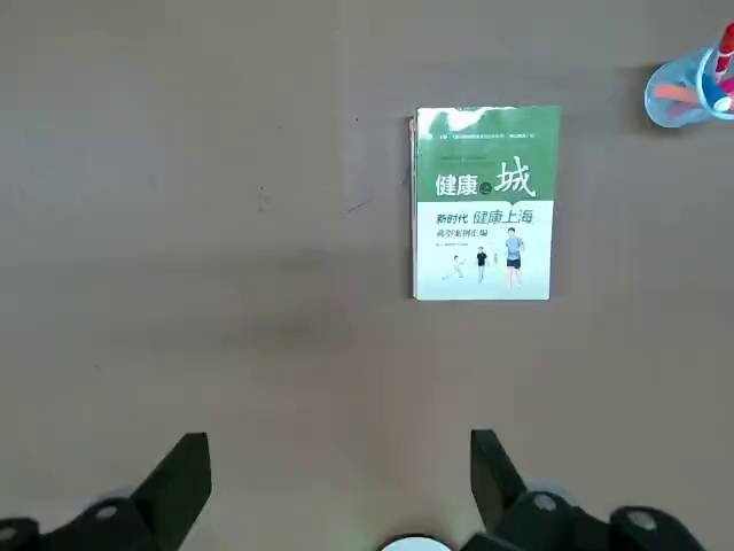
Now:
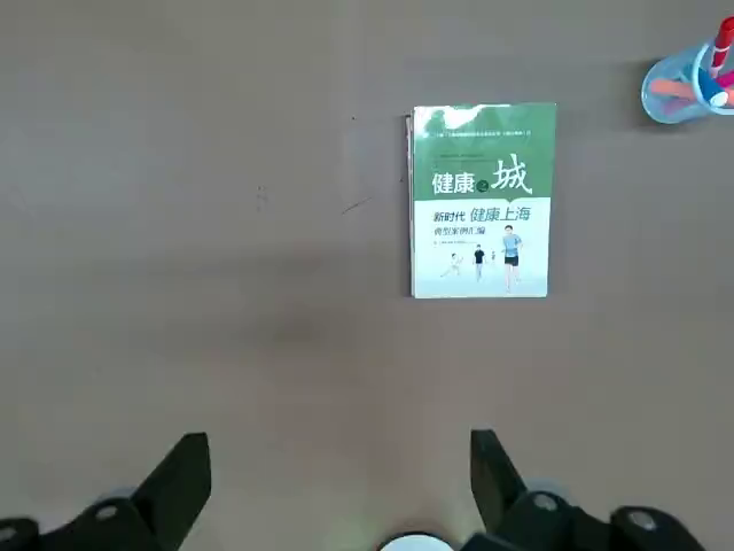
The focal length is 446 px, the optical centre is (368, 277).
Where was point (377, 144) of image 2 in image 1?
[381, 145]
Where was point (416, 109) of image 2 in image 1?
[420, 111]
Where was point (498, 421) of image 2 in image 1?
[499, 421]
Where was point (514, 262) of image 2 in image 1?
[516, 264]
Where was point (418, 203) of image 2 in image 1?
[420, 205]
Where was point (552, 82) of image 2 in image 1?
[555, 85]
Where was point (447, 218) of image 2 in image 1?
[450, 220]
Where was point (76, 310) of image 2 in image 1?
[75, 309]
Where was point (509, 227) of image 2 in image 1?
[512, 230]
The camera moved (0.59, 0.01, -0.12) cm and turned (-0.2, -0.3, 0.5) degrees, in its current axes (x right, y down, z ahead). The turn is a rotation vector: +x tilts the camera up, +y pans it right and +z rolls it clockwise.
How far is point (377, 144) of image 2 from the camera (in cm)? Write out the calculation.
Match in image 1: (381, 145)
Lens distortion: small
Without the rotation = (381, 145) rotated by (0.2, 0.3, -0.5) degrees = (382, 143)
Shift in x = 382 - 377 = 5 px, too small to triangulate
Depth by eye ≈ 58.8 cm
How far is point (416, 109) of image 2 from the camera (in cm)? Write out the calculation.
Match in image 1: (420, 111)
Lens distortion: small
Without the rotation = (420, 111) rotated by (0.2, 0.3, -0.5) degrees = (421, 109)
Shift in x = 421 - 416 = 5 px, too small to triangulate
Depth by eye ≈ 53.7 cm
